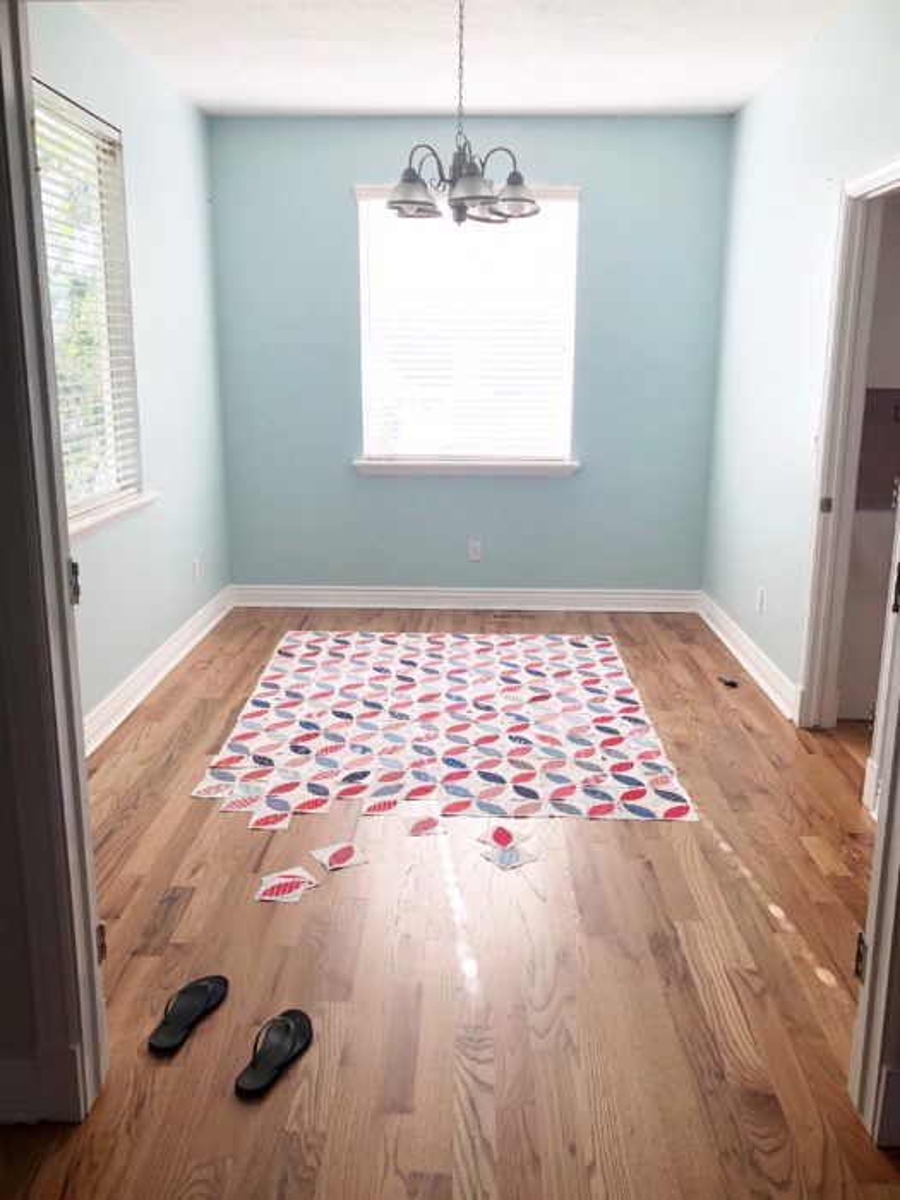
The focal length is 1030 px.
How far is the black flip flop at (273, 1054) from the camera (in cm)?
213.0
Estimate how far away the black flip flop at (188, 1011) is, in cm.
226.2
